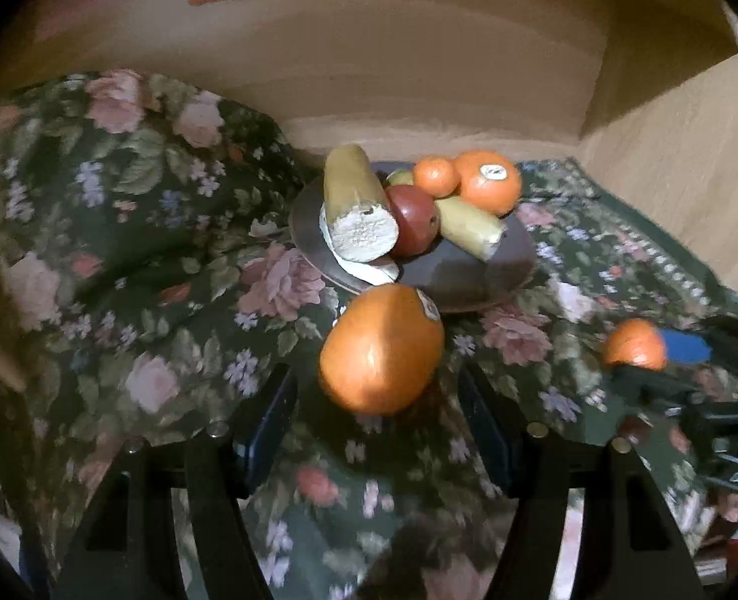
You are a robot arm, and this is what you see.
Prompt: I need to know if the surface at x=542, y=488 is closer than 0.09 meters to the camera.
A) No
B) Yes
Response: B)

Prompt: Quick one: depth of the surface at x=226, y=438?
A) 0.070 meters
B) 0.035 meters
Response: A)

Prompt: Estimate depth: the surface at x=427, y=95.
A) 0.449 meters
B) 0.271 meters
Response: B)

Prompt: The surface at x=187, y=304 — depth?
A) 0.345 meters
B) 0.175 meters
Response: B)

Prompt: Please report the distance between the lens and the surface at x=188, y=113.
A) 0.031 meters
B) 0.090 meters
C) 0.153 meters
D) 0.053 meters
Response: C)

